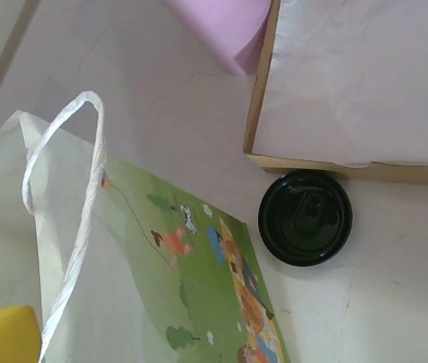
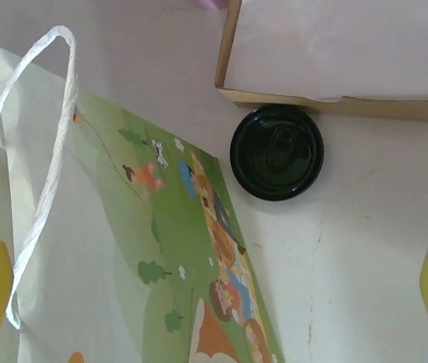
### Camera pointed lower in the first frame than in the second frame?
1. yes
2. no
2.

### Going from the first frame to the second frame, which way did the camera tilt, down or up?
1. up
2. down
2.

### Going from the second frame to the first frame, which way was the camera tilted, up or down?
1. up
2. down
1.

